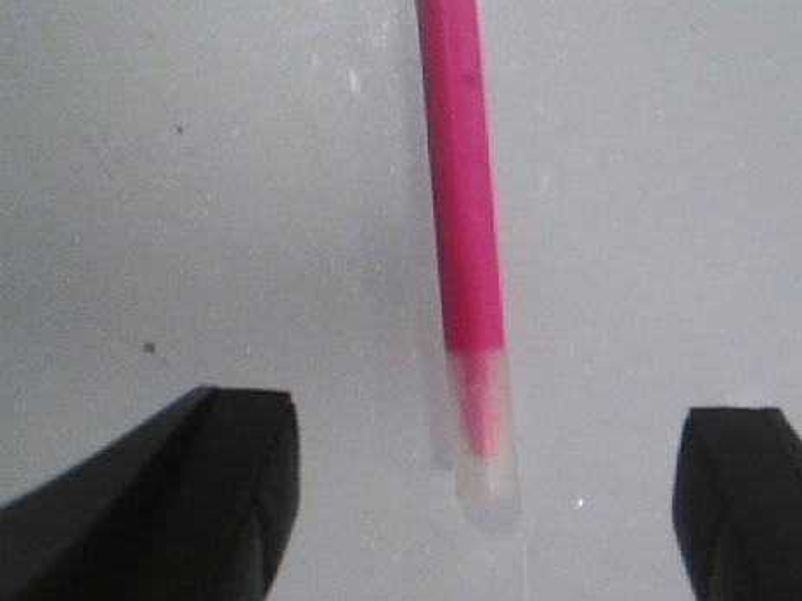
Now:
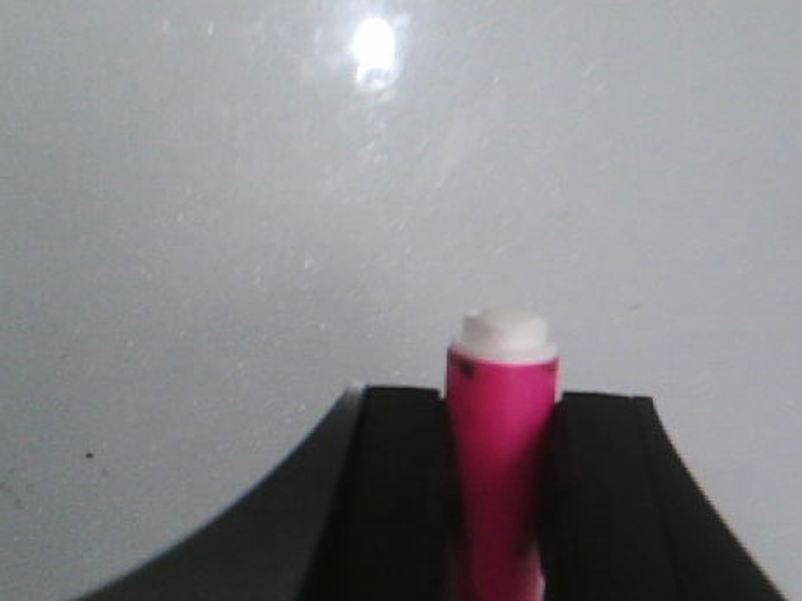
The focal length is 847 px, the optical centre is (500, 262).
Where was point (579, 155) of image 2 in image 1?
out of view
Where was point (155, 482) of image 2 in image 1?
[245, 165]
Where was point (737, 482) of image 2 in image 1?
[772, 199]
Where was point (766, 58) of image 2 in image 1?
out of view
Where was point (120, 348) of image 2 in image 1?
[209, 42]
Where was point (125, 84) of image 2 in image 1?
out of view
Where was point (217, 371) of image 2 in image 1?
[301, 69]
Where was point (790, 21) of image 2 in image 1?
out of view
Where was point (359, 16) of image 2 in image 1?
out of view
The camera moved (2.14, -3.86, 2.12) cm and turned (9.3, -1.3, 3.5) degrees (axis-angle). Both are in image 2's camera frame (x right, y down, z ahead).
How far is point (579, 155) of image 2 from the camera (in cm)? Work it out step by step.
Match in image 1: out of view, so can't triangulate
Depth by eye: about 23.0 cm
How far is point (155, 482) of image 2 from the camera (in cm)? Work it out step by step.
Match in image 1: (245, 165)
Lens distortion: small
With the camera's turn undone = (245, 165) rotated by (-9.3, 1.3, -3.5) degrees = (266, 318)
Parallax in y = 318 - 482 = -164 px
Pixels from centre = 318 - 262 = 56 px
Depth = (focal length * move down - pixels from centre * move ahead) / parallax = (847 * (-3.86) - 56 * 2.12) / (-164) = (-3269.42 - 118.72) / (-164) = -3388.14 / (-164) = 20.7 cm
